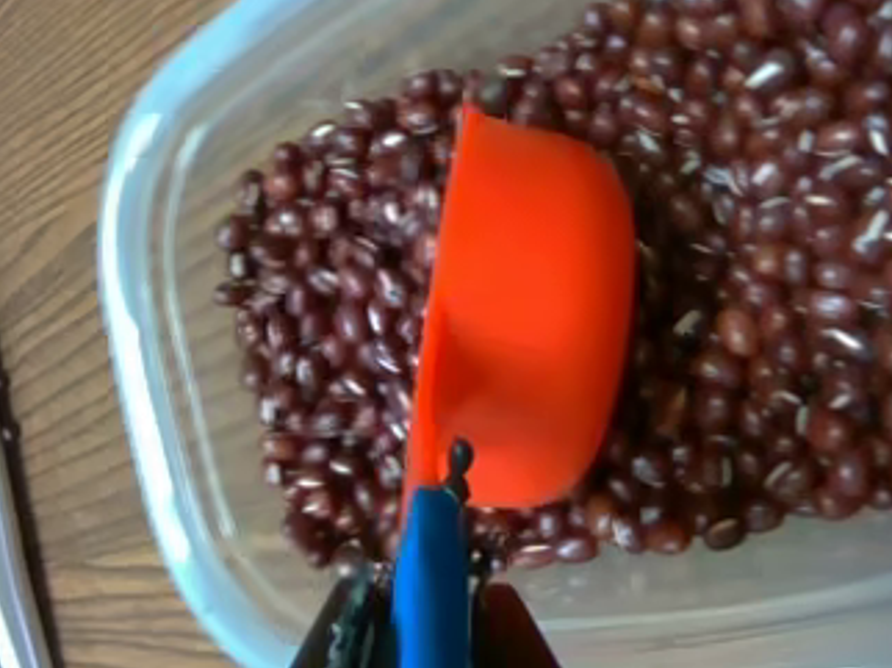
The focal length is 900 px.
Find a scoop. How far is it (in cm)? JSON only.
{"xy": [533, 275], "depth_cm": 12.6}
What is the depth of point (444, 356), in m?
0.123
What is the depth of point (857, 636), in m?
0.099
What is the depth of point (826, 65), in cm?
12.8
